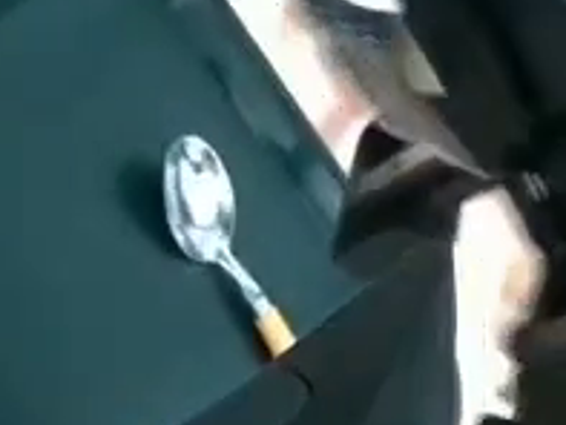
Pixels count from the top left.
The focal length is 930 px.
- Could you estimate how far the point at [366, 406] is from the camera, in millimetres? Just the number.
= 68
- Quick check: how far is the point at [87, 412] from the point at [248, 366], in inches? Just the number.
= 3.6
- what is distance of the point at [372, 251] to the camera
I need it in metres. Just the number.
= 0.266
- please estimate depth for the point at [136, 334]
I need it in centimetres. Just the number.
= 43.9
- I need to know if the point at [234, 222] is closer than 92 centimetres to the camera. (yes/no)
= yes
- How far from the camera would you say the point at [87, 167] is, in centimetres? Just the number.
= 43.7
